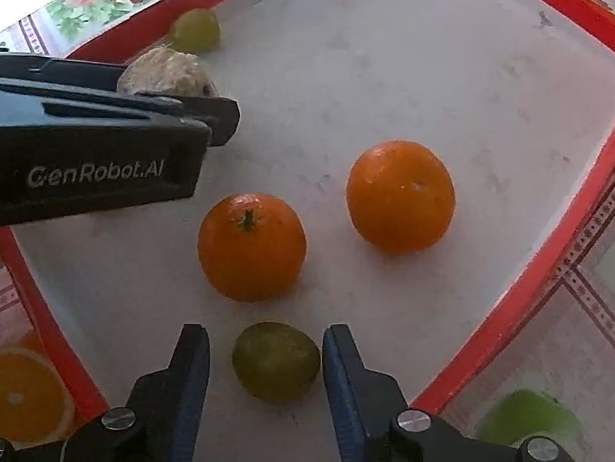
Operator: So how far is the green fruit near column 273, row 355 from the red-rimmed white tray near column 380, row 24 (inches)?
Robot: 6.9
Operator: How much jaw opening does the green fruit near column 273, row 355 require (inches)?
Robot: 1.0
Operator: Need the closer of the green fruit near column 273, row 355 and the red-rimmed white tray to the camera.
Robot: green fruit
